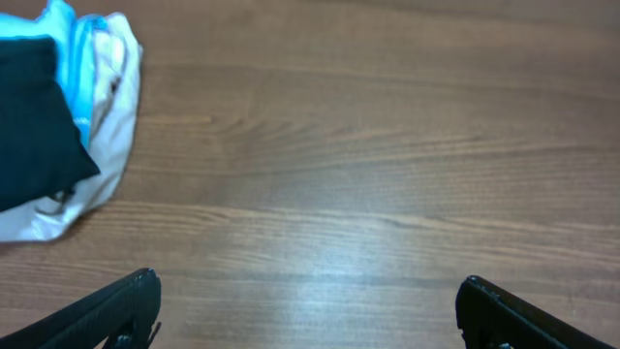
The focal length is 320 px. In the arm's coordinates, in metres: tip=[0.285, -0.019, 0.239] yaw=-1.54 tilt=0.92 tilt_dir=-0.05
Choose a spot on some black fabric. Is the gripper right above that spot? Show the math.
Black fabric: pixel (46, 161)
Where the gripper would land: (282, 315)
Gap right in the picture ≈ -0.202 m
Gap up in the picture ≈ 0.109 m
Picture right, in the arm's axes = (cos(yaw), sin(yaw)) = (cos(-1.54), sin(-1.54)) = (0.031, -1.000)
Picture up, in the arm's axes = (-sin(yaw), cos(yaw)) = (1.000, 0.031)
Move = gap right * picture right + gap up * picture up = -0.202 * (0.031, -1.000) + 0.109 * (1.000, 0.031) = (0.103, 0.205) m
New position = tip + move = (0.285, -0.019) + (0.103, 0.205) = (0.388, 0.186) m
Distance to move = sqrt(0.103^2 + 0.205^2) = 0.229 m
Lined up (within 0.02 m)? 0.229 >= 0.02, so no
